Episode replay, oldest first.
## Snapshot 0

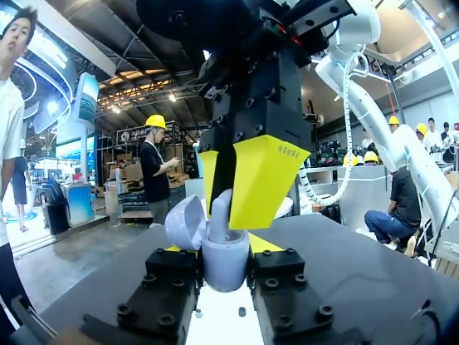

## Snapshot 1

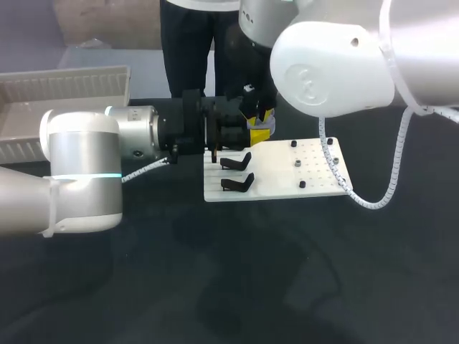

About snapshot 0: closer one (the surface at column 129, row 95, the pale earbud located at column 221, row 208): The pale earbud located at column 221, row 208.
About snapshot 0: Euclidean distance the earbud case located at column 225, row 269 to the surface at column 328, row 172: 9.6 feet.
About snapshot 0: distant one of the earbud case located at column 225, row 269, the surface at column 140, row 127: The surface at column 140, row 127.
